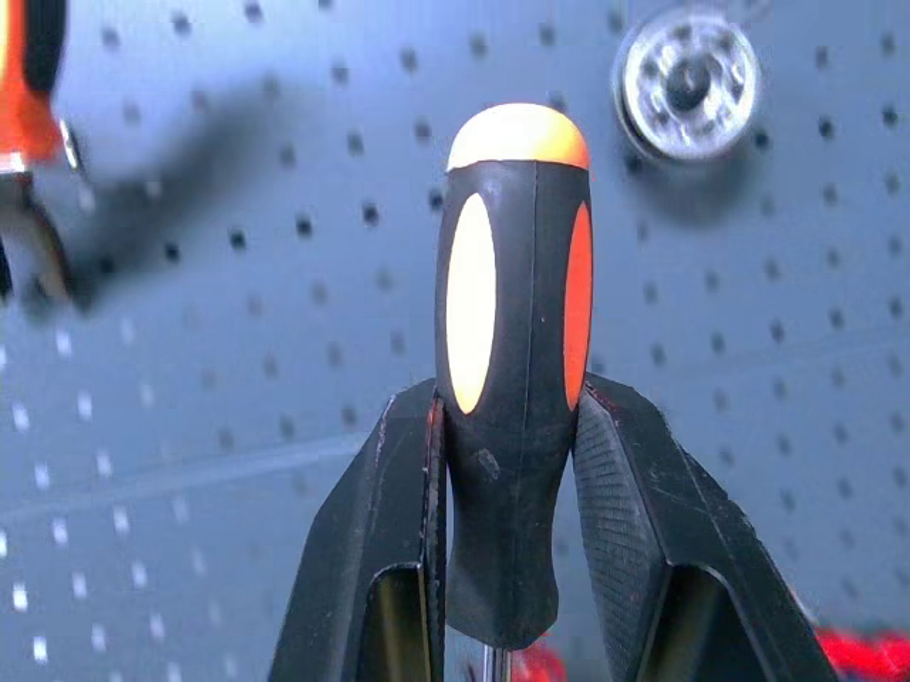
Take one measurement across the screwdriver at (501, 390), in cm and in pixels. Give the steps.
Actual size ≈ 2.3 cm
Endpoints: (436, 387), (580, 395)
Size in pixels = √((580 - 436)² + (395 - 387)²) = 144 px
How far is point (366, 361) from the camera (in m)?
0.224
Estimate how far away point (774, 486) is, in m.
0.242
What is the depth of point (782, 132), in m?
0.211
